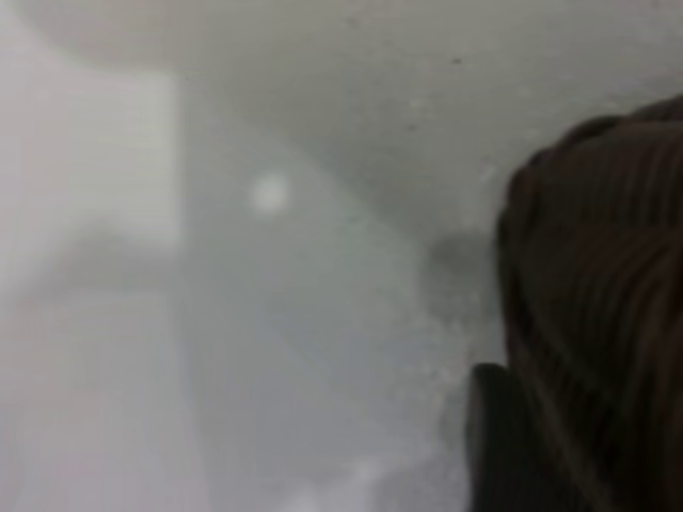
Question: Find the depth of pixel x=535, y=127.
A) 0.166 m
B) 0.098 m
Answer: A

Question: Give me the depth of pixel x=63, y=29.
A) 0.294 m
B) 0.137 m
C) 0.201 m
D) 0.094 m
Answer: B

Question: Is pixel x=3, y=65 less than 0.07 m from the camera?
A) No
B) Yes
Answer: A

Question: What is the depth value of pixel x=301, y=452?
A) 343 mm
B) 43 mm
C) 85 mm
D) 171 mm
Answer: D

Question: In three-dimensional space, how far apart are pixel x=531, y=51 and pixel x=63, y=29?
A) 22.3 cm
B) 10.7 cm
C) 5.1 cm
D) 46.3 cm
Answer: B

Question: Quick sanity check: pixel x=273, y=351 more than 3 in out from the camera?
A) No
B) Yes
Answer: B

